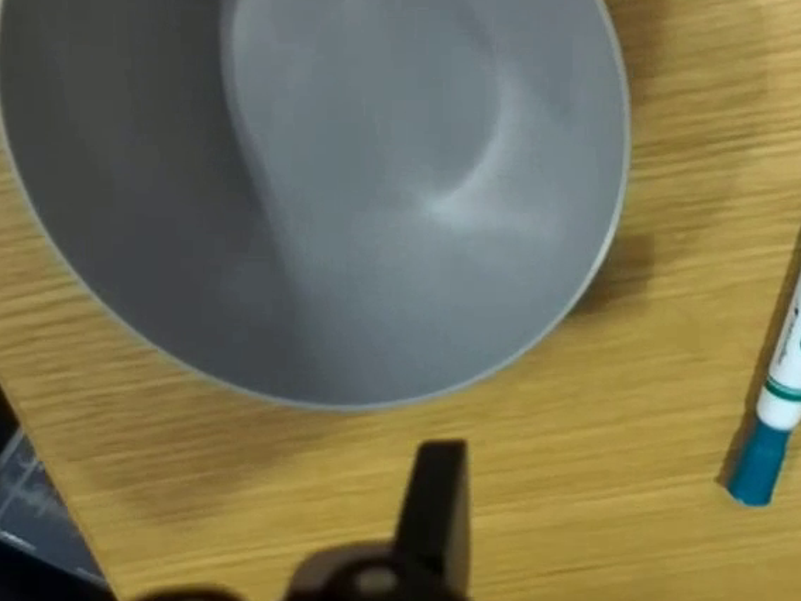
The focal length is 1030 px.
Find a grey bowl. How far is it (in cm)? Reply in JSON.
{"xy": [312, 93], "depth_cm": 33.0}
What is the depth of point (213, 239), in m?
0.331
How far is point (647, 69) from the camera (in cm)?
33.3
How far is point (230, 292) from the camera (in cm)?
32.7
